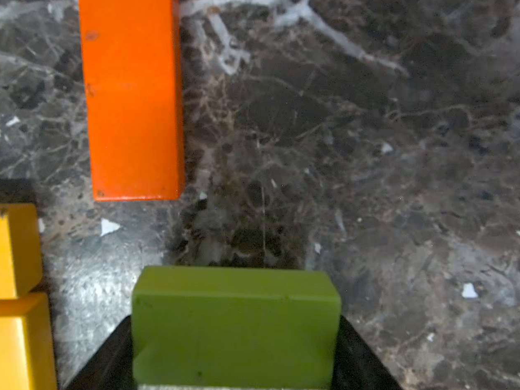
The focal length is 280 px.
So how long's the green block at 235,325?
A: 60 mm B: 42 mm C: 21 mm D: 30 mm
Answer: A
Measure how far the green block at 235,325 and the orange block at 133,53 are from each other.
A: 143 mm B: 28 mm C: 83 mm D: 49 mm
Answer: C
Camera-to-orange block at 133,53 range?
A: 24 mm B: 89 mm C: 46 mm D: 13 mm
Answer: B
How far does the camera sit from the green block at 235,325?
A: 40 mm B: 20 mm C: 82 mm
Answer: C
